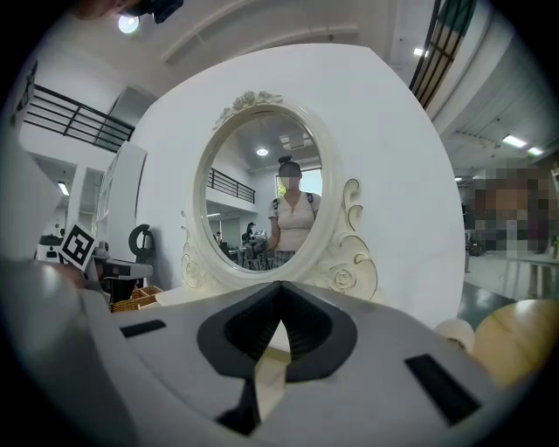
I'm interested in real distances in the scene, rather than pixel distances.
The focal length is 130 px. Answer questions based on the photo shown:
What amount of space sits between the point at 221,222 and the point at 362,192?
0.450 meters

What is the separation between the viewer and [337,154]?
0.998 ft

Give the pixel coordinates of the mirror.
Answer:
(262, 192)

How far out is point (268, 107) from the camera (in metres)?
0.386

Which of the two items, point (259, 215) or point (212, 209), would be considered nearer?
point (259, 215)

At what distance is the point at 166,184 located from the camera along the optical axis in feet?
2.023

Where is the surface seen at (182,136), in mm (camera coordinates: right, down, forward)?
(-600, -508, 610)

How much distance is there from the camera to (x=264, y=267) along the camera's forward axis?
1.249 feet

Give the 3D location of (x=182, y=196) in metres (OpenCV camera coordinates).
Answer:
(-0.473, -0.112, 0.541)

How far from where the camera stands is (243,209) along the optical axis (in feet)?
1.431

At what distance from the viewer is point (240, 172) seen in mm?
456

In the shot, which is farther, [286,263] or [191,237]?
[191,237]

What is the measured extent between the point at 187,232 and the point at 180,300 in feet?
0.850

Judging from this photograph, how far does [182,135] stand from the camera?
0.605 meters

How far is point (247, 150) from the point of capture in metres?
0.452

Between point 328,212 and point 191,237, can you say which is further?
point 191,237

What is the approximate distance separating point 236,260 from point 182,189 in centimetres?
44.9

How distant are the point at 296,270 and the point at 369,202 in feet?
0.789
